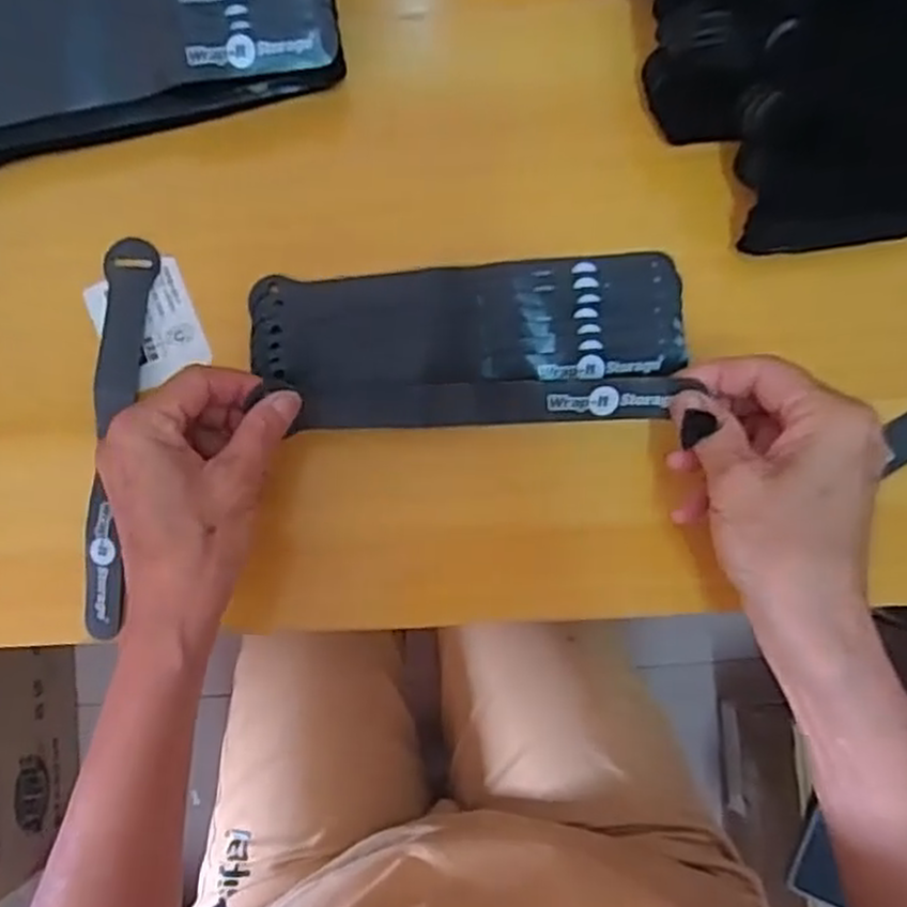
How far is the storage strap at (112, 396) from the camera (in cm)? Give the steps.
Endpoints: (134, 236), (100, 639)
Actual size ≈ 19.4 cm
Size in pixels = sqrt((134 - 100)^2 + (639 - 236)^2) = 404 px
Focal length ≈ 820 px
Depth = focal length * actual size / size in pixels = 820 * 19.4 / 404 = 39.4 cm
